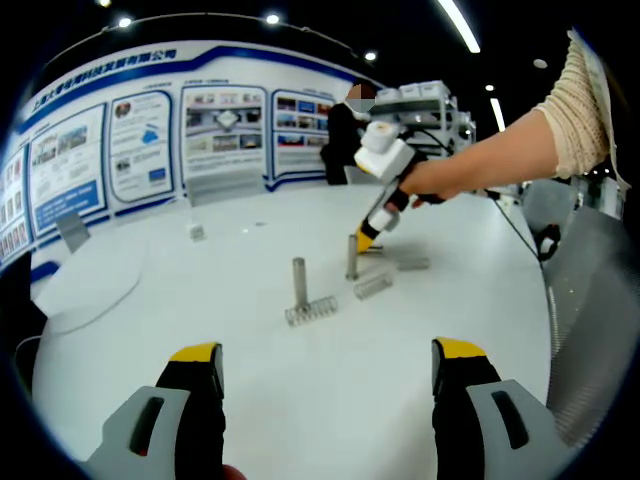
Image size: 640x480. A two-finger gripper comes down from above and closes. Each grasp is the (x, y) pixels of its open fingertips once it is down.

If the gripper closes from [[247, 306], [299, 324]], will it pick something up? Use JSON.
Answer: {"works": false, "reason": "misses"}

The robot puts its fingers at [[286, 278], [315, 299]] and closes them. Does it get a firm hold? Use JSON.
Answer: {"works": true}

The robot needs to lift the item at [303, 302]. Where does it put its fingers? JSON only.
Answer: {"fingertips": [[290, 281], [313, 293]]}

